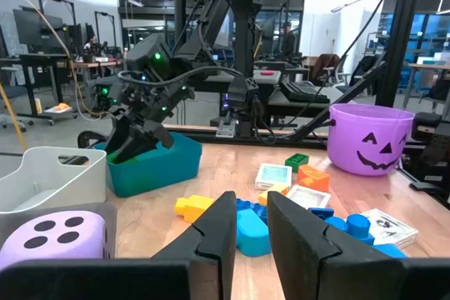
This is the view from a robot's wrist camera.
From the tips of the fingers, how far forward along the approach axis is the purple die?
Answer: 4.2 inches.
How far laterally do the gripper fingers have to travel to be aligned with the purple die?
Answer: 6.2 inches left.
